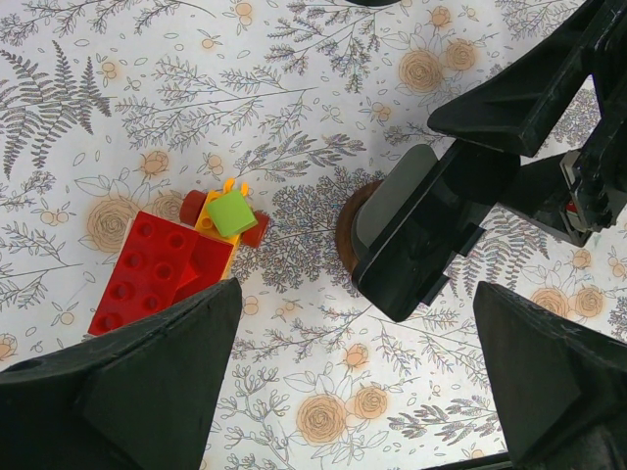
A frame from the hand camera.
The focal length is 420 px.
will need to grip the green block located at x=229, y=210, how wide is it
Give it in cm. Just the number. 2.5
